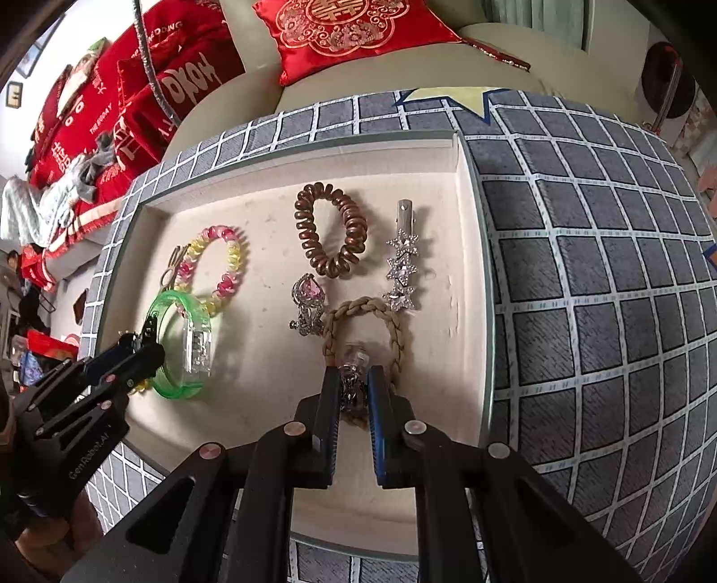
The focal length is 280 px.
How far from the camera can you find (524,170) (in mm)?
143

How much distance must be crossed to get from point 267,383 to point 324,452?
88 mm

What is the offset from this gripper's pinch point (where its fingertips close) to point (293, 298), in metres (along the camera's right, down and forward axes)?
(-0.031, -0.041, 0.014)

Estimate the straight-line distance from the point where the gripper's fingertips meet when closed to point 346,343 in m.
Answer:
0.021

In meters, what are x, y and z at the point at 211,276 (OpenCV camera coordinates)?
(-0.100, -0.022, 0.180)

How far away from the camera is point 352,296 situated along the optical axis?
147 millimetres

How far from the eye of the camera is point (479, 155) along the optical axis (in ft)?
0.510

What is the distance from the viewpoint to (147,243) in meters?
0.220

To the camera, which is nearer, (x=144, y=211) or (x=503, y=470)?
(x=503, y=470)

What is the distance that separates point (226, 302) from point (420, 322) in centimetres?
12.3

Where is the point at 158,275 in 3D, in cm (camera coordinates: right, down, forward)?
(-17.5, -2.8, 20.5)

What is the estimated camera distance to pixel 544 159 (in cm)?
14.1

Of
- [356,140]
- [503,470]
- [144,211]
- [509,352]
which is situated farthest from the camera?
[144,211]

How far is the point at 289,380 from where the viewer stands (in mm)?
143

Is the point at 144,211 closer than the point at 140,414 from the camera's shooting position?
No

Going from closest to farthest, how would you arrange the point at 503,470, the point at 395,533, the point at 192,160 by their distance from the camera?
the point at 503,470 → the point at 395,533 → the point at 192,160

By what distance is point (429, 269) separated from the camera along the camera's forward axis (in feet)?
0.463

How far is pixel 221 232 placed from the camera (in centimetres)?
18.1

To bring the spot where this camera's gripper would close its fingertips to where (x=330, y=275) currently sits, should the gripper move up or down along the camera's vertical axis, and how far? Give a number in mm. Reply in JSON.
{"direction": "up", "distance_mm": 53}

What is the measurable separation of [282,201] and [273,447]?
0.165 meters

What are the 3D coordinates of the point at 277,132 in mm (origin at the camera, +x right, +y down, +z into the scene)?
(-71, -169, 223)

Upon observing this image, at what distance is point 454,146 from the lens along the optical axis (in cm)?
13.0

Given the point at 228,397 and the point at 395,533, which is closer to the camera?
the point at 395,533

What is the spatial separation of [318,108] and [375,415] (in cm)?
26.6

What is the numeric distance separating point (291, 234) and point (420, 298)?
3.56 inches

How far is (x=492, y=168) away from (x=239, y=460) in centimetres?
20.3

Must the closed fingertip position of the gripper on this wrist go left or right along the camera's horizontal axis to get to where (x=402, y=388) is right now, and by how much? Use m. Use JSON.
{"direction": "right", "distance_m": 0.024}
